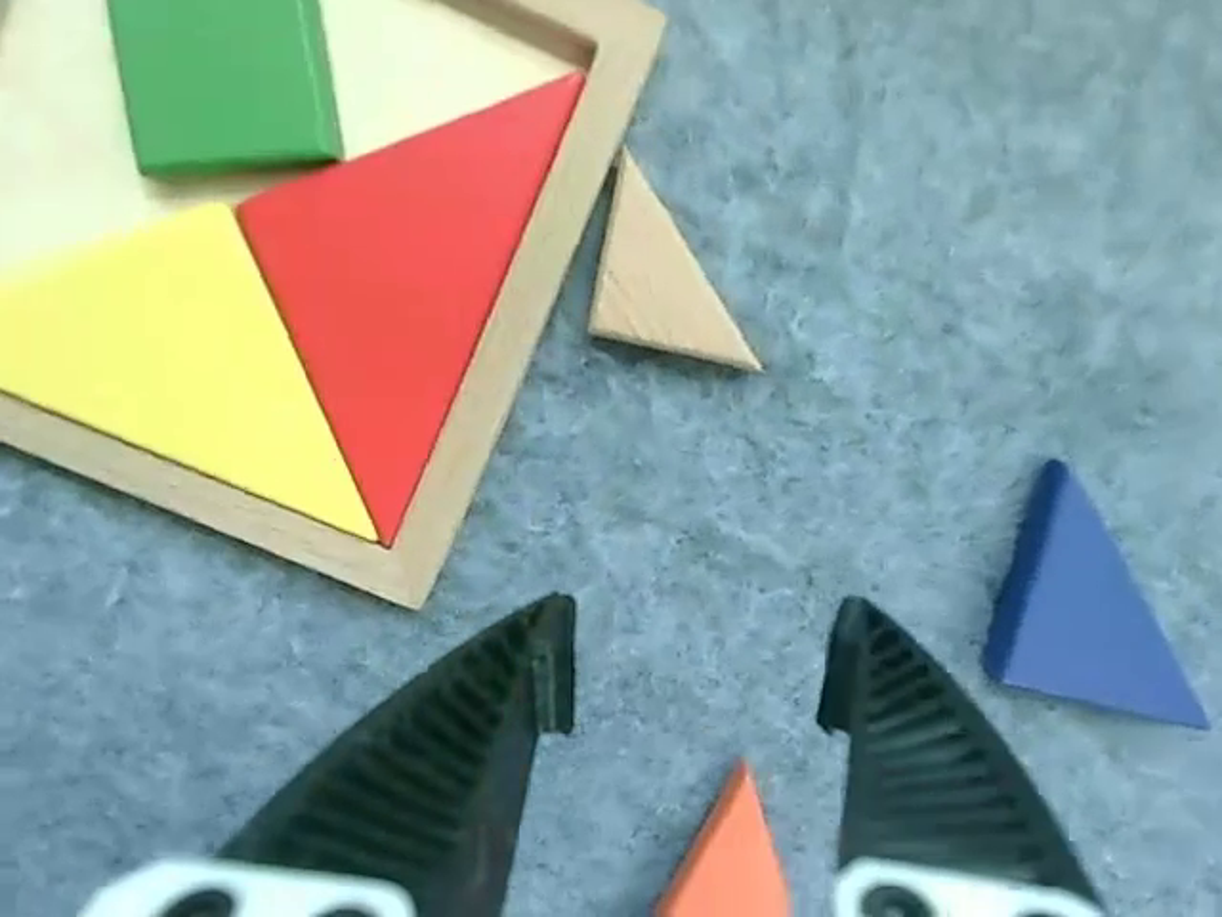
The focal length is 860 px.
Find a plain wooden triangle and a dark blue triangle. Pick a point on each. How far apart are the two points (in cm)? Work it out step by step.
Plain wooden triangle: at (657, 293), depth ≈ 16.0 cm
Dark blue triangle: at (1091, 612), depth ≈ 17.4 cm
Gap in the image plane ≈ 10.7 cm
Depth gap = 17.4 - 16.0 = 1.4 cm
Distance = √(gap in the image plane² + depth gap²) = √(10.7² + 1.4²) = 10.8 cm
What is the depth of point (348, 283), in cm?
15.7
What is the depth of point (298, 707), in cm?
17.7
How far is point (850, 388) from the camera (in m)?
0.173
